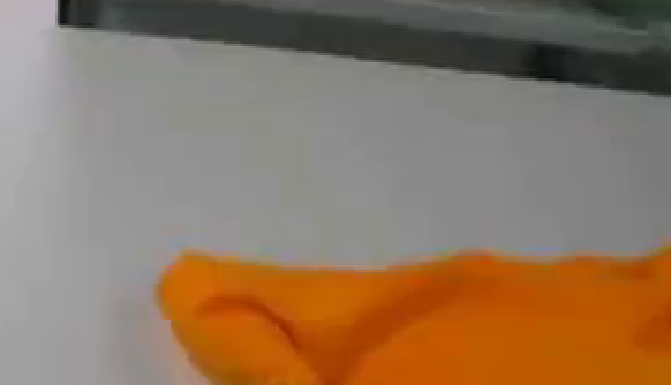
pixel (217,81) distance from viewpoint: 0.500 meters.
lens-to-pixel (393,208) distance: 0.380 meters.
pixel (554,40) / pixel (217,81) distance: 0.875 meters.
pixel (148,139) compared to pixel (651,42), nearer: Pixel (148,139).
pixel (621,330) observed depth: 0.284 meters.
